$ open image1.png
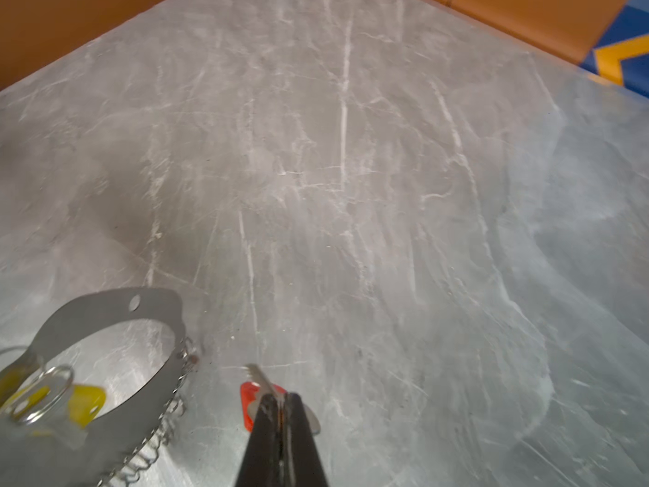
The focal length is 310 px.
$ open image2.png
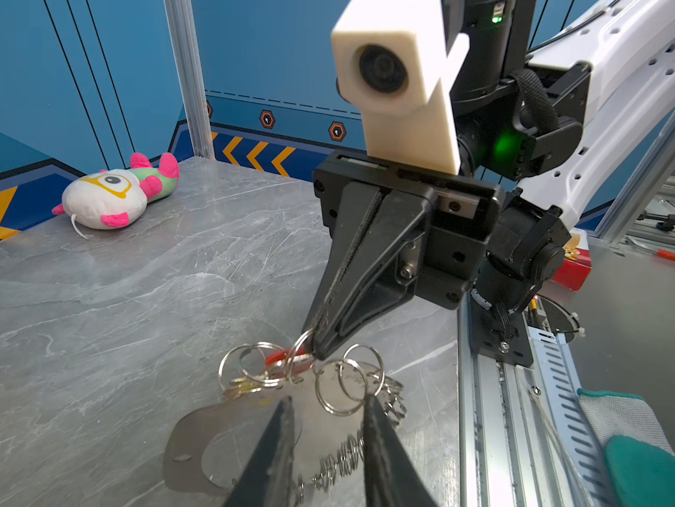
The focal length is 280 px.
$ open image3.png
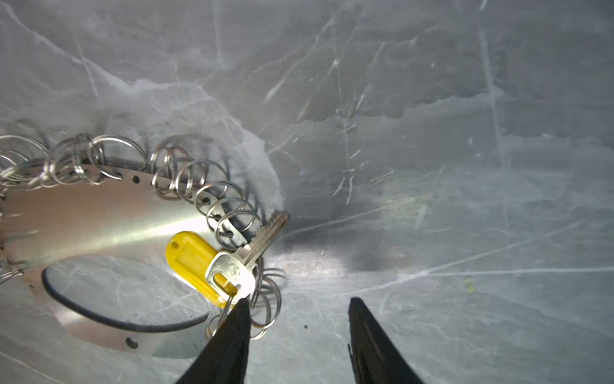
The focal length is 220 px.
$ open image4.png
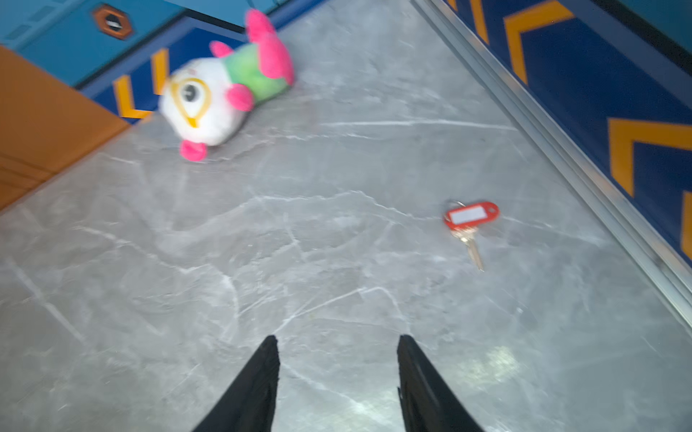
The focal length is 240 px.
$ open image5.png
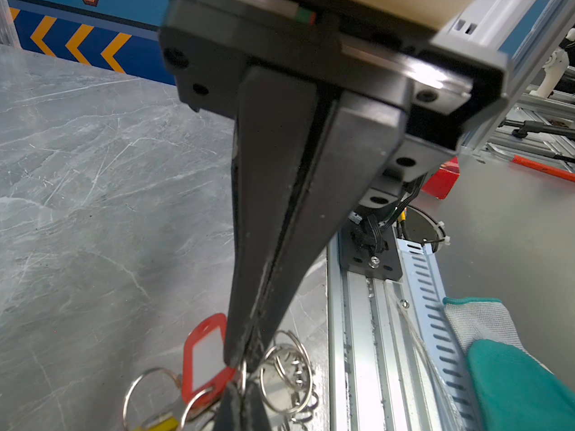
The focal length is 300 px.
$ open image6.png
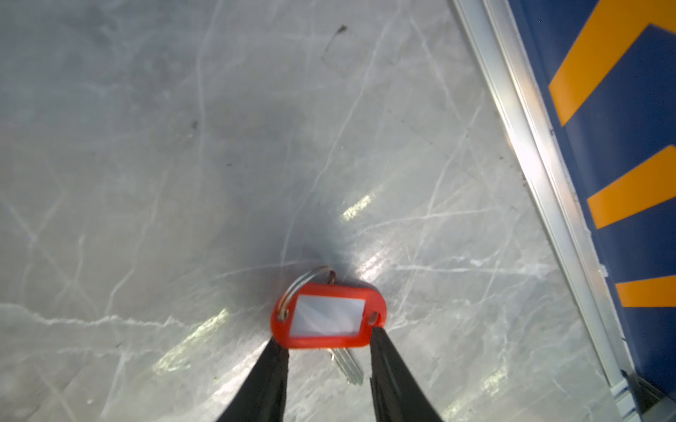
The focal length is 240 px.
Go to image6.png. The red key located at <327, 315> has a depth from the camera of 8.9 centimeters.
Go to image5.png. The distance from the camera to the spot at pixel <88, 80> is 52.1 centimeters.
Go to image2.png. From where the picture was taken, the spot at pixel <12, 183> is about 46.4 centimeters away.
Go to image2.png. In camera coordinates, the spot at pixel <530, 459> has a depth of 27.6 centimeters.
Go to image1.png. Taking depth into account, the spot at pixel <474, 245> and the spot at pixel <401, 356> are 12.5 centimeters apart.
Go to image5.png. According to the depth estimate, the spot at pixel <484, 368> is 29.6 centimeters from the camera.
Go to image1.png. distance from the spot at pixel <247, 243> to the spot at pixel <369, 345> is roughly 14.8 centimeters
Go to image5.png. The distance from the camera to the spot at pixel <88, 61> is 63.3 centimeters.
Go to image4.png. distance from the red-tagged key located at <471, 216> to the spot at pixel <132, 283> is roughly 44.9 centimeters
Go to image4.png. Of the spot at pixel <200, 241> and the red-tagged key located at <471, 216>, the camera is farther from the spot at pixel <200, 241>.
